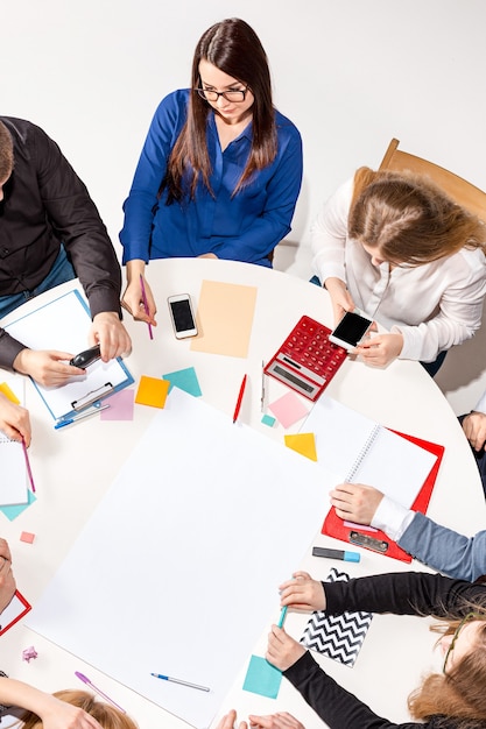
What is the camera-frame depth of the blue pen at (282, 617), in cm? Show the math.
Opposite edges: (285, 606), (279, 628)
Physical size parallel to the image plane ≈ 4.5 cm
Size in pixels = √((285 − 279)² + (628 − 606)²) = 23 px
Focal length ≈ 690 px
Distance from the camera = focal length × physical size / size in pixels = 690 × 4.5 / 23 = 135.0 cm
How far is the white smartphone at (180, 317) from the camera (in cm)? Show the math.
Opposite edges: (178, 295), (187, 338)
Physical size parallel to the image plane ≈ 10.7 cm
Size in pixels = √((187 − 178)² + (338 − 295)²) = 44 px
Distance from the camera = focal length × physical size / size in pixels = 690 × 10.7 / 44 = 167.8 cm
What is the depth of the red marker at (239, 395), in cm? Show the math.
Opposite edges: (246, 374), (234, 423)
Physical size parallel to the image plane ≈ 11.4 cm
Size in pixels = √((246 − 234)² + (423 − 374)²) = 50 px
Distance from the camera = focal length × physical size / size in pixels = 690 × 11.4 / 50 = 157.3 cm
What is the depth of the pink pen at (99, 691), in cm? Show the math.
Opposite edges: (74, 672), (124, 713)
Physical size parallel to the image plane ≈ 12.3 cm
Size in pixels = √((124 − 74)² + (713 − 672)²) = 65 px
Distance from the camera = focal length × physical size / size in pixels = 690 × 12.3 / 65 = 130.6 cm
